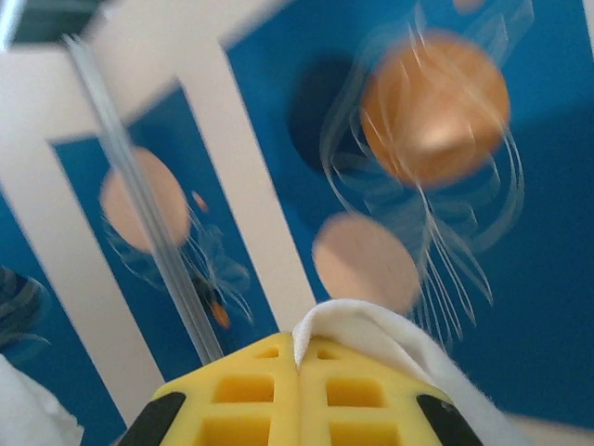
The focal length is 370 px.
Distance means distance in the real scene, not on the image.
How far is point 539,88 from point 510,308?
24.5cm

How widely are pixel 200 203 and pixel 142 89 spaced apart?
25.0 centimetres

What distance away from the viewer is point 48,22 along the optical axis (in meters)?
0.68

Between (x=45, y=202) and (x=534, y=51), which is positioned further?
(x=45, y=202)

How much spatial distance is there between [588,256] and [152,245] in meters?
0.79

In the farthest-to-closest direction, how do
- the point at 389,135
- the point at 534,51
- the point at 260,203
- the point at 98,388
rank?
the point at 98,388, the point at 260,203, the point at 389,135, the point at 534,51

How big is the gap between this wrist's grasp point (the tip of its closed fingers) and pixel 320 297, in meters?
0.54

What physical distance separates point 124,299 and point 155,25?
550 millimetres

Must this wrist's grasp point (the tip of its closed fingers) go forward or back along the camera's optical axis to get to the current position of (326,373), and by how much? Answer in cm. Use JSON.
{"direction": "back", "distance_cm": 2.2}

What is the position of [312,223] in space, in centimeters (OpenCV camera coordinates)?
(2.7, 0.1, 57.1)

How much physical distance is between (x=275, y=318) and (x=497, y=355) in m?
0.40

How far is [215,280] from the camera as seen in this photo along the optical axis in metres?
0.80

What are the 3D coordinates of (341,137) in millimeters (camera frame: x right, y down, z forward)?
(61, -113, 484)

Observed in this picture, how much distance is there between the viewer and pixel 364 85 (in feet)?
1.44

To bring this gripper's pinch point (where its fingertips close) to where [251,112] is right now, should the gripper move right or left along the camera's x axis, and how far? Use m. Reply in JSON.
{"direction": "left", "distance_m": 0.070}

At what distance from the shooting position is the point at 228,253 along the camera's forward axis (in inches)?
28.96

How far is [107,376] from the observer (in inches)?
29.29

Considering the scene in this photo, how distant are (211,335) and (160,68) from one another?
61.0cm

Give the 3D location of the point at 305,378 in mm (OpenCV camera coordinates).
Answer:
(2, 30, 69)

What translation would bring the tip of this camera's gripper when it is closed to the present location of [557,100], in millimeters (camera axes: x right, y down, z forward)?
(240, -146, 238)

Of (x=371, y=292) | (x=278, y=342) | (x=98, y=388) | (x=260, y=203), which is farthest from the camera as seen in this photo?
(x=98, y=388)

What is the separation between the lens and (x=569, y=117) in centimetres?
33.2

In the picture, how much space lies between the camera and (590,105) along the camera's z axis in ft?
1.05

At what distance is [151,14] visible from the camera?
622 millimetres

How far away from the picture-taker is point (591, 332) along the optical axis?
384mm

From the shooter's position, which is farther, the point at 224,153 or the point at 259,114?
the point at 224,153

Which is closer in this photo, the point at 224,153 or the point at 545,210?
the point at 545,210
